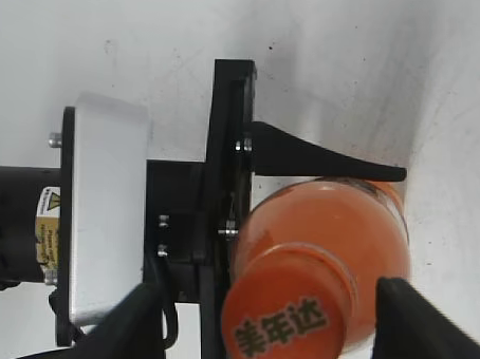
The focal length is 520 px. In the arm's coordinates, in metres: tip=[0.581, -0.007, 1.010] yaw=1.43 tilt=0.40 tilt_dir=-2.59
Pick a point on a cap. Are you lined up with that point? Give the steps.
Cap: pixel (285, 331)
Going straight down, the gripper lands at: (270, 321)
Offset right in the picture: about 0.006 m
Offset up in the picture: about 0.001 m
Picture right, in the arm's axes = (cos(yaw), sin(yaw)) = (cos(1.43), sin(1.43)) = (0.140, 0.990)
Picture up, in the arm's axes = (-sin(yaw), cos(yaw)) = (-0.990, 0.140)
Move = offset right * picture right + offset up * picture up = 0.006 * (0.140, 0.990) + 0.001 * (-0.990, 0.140) = (0.000, 0.006) m
New position = tip + move = (0.581, -0.007) + (0.000, 0.006) = (0.581, -0.001) m
Length of the move = sqrt(0.000^2 + 0.006^2) = 0.006 m
Lined up (within 0.02 m)? 0.006 < 0.02, so yes
